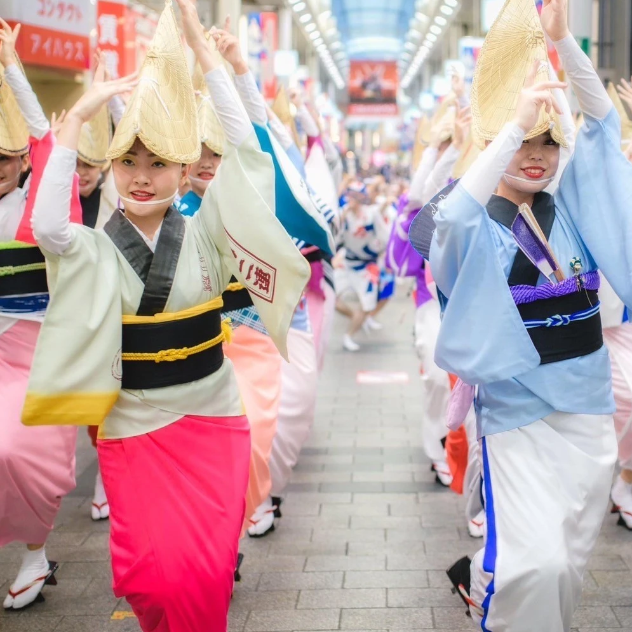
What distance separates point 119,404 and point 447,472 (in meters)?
3.18

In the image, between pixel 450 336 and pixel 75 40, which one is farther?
pixel 75 40

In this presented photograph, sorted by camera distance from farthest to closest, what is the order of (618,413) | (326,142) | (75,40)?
(75,40) → (326,142) → (618,413)

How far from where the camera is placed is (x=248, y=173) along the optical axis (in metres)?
3.18

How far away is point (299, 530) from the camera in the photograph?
17.0ft

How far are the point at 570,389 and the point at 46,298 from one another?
239cm

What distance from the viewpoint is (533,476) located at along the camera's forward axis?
2993mm

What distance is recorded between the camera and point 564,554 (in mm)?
2910

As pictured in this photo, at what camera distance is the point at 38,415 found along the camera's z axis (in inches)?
122

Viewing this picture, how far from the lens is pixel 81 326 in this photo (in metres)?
3.02

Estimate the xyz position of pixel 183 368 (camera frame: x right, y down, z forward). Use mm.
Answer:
(-423, 168, 3174)

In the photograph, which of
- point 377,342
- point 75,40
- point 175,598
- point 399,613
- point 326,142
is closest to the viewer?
point 175,598

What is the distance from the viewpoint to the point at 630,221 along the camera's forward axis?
118 inches

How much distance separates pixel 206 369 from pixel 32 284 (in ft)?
4.61

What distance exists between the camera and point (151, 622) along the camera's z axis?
9.93ft

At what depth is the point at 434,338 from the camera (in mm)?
6090

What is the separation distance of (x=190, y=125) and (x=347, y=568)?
232cm

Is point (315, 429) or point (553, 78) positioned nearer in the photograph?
point (553, 78)

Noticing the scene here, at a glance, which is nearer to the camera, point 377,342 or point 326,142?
point 326,142

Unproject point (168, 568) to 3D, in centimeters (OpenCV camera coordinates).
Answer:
(-44, 75, 295)

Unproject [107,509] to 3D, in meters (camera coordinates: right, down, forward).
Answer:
(-1.13, 1.05, 5.45)

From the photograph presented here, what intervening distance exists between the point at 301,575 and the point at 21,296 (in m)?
1.76

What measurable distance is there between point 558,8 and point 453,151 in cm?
242
